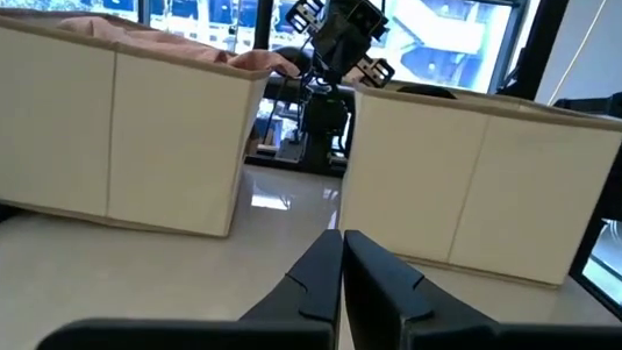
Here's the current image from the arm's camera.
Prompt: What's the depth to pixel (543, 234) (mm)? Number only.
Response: 473

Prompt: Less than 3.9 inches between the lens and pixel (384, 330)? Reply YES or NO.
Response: YES

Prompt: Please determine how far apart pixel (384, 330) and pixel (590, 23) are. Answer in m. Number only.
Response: 2.905

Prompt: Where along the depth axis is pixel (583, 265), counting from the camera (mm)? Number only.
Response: 550

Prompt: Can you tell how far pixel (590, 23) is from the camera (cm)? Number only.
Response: 228.1

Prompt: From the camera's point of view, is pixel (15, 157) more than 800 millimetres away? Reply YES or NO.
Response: NO

